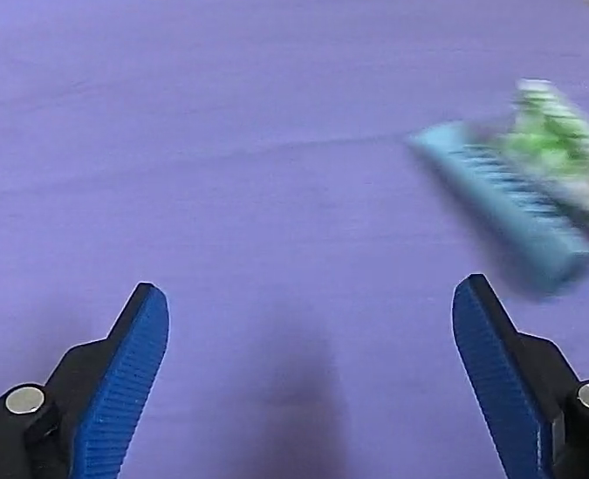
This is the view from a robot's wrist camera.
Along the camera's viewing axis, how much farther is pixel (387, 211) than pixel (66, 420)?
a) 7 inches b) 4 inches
b)
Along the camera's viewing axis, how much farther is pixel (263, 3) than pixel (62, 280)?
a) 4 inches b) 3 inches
a)
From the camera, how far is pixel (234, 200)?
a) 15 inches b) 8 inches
b)
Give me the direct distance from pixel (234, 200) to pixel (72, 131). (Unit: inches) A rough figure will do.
3 inches
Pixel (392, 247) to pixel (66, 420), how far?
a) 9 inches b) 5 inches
b)
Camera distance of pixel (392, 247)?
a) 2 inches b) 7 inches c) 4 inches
b)
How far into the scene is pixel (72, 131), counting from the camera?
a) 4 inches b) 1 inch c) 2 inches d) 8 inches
d)
